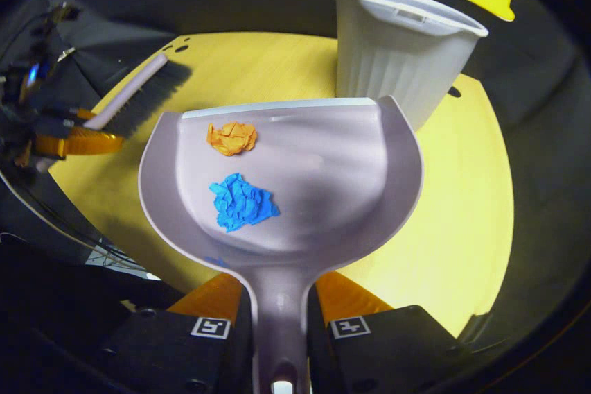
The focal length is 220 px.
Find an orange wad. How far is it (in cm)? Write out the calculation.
Pixel: (231, 137)
Endpoints: (206, 140), (257, 137)
Size in the image = √((257 - 206)² + (140 - 137)²) = 51 px
True size ≈ 4.2 cm
Depth = focal length × true size / size in the image = 220 × 4.2 / 51 = 18.1 cm
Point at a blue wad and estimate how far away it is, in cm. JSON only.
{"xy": [241, 203], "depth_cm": 15.6}
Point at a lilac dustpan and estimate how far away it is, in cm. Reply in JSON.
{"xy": [316, 189], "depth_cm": 15.8}
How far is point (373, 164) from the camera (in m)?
0.158
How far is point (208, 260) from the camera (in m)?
0.114
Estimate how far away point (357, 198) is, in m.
0.151
